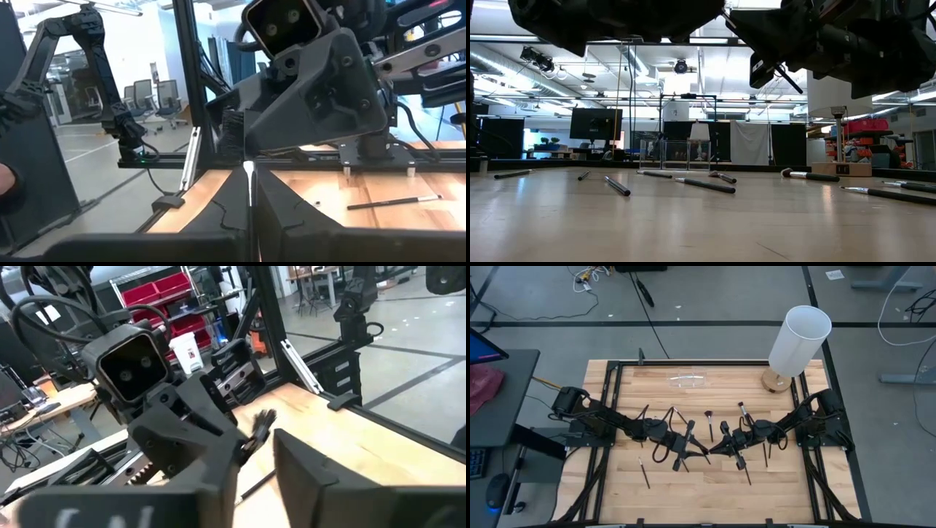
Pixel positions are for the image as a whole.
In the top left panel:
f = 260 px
Query: Taking the slim makeup brush at (248, 185) as the reference, how far behind it is the spot at (22, 140) in depth? (in mm)
Result: 1686 millimetres
Query: Taking the spot at (406, 180) as the reference, how far behind it is the spot at (127, 158) in depth? (in mm)
Result: 239 millimetres
Query: Taking the spot at (445, 75) as the reference, how far behind it is the spot at (149, 111) in depth? (in mm)
Result: 4264 millimetres
Query: Taking the spot at (285, 199) as the reference, how far behind it is the spot at (241, 131) in depth? (in mm)
Result: 57 millimetres
Query: how far between the slim makeup brush at (248, 185) and the spot at (149, 111)
(in mm)
Result: 4576 millimetres
